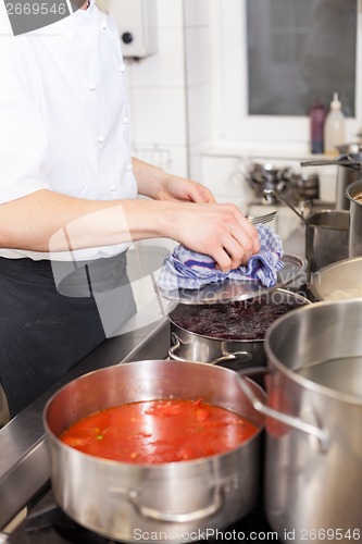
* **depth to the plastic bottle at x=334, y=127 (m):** 4.2
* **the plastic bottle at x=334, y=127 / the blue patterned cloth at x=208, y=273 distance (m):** 2.2
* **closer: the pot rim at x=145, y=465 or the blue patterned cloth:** pot rim
